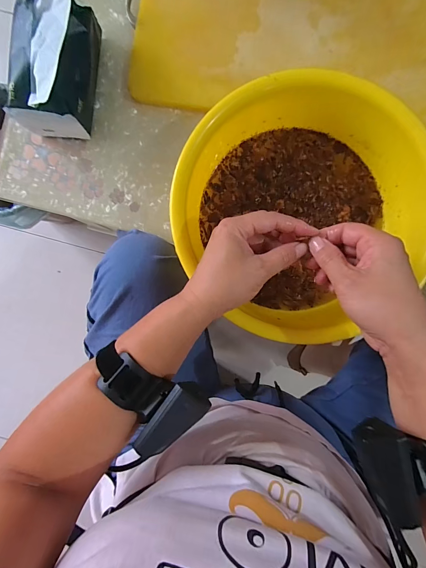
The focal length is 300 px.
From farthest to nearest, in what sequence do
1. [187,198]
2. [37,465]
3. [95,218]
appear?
[95,218]
[187,198]
[37,465]

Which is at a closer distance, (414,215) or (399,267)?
(399,267)

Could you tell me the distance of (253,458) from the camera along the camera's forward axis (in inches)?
11.88

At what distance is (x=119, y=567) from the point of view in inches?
6.63

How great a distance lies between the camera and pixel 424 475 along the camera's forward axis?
0.226 meters

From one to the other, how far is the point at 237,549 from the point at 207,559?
0.067 feet

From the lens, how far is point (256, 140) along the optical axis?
38.3 cm

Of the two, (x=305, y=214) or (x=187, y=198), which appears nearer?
(x=187, y=198)

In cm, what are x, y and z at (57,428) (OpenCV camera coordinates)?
(-12.3, 11.4, 23.4)

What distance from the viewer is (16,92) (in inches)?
13.42

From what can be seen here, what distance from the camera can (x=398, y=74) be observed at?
393 millimetres

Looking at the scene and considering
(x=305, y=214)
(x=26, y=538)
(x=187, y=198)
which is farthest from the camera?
(x=305, y=214)

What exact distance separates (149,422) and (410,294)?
228 mm

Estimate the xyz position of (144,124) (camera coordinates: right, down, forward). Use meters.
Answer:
(-0.096, -0.223, 0.414)

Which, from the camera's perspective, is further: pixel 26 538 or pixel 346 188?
pixel 346 188

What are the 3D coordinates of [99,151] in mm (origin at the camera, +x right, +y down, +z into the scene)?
(-162, -188, 418)

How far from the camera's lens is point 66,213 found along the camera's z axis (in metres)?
0.420

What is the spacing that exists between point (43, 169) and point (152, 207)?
16.6cm

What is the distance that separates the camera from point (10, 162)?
1.356 feet

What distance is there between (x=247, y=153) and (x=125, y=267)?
0.687ft

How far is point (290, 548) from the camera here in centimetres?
19.6

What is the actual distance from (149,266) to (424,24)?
1.528ft

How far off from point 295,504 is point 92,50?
0.547 meters
